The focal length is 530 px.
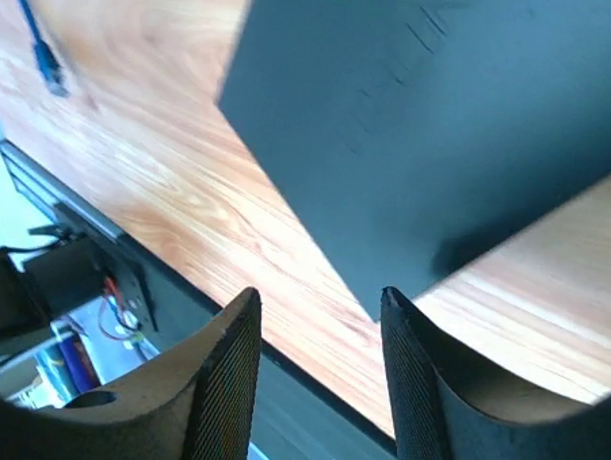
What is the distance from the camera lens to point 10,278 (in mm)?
453

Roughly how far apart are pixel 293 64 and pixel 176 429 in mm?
113

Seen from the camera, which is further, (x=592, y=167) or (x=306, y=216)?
(x=306, y=216)

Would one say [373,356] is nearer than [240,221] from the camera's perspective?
Yes

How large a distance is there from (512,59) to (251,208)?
178mm

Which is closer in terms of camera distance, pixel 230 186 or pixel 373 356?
pixel 373 356

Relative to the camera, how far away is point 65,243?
0.510 metres

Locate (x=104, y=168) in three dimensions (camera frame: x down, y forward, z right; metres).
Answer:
(-0.048, 0.416, -0.157)

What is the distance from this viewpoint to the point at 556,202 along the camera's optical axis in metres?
0.106

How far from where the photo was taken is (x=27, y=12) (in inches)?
14.63

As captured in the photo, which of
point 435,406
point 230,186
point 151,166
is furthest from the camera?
point 151,166

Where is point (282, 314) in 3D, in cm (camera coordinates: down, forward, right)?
(4.6, 28.9, -1.2)

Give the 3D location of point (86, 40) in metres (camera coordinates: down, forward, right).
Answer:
(-0.119, 0.332, -0.138)

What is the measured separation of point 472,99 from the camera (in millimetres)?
111

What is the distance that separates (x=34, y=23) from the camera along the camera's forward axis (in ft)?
1.224

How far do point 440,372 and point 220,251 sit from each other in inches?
9.58

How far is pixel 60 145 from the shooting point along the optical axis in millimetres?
488

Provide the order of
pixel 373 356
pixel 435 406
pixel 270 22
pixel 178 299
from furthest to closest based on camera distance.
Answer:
pixel 178 299
pixel 373 356
pixel 270 22
pixel 435 406

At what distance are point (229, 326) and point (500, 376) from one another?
5.4 centimetres

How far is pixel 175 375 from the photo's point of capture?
0.085 meters

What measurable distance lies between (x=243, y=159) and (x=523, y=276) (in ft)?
0.462

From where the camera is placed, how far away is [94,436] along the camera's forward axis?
4.6cm

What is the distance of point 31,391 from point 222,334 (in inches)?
29.36
